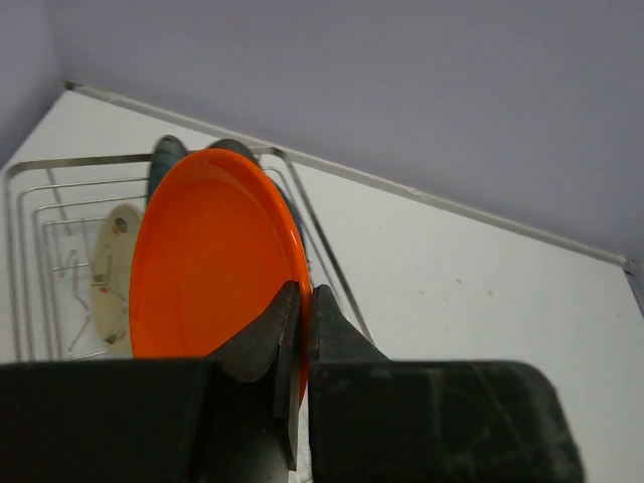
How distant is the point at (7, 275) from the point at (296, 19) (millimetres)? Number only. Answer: 468
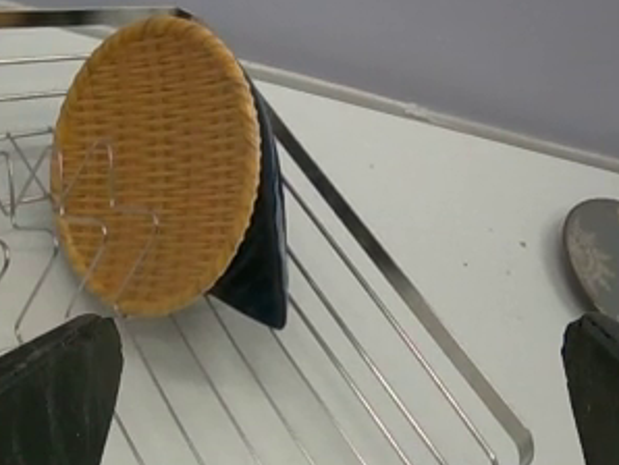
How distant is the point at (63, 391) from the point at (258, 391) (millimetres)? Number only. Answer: 402
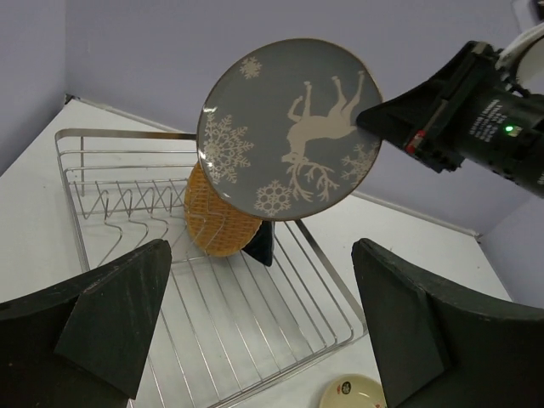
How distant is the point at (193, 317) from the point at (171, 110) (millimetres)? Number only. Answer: 470
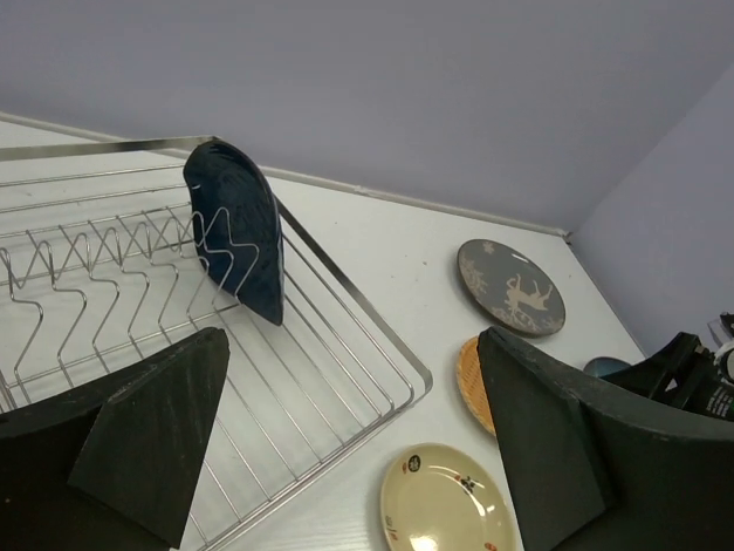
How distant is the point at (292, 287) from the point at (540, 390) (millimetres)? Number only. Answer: 510
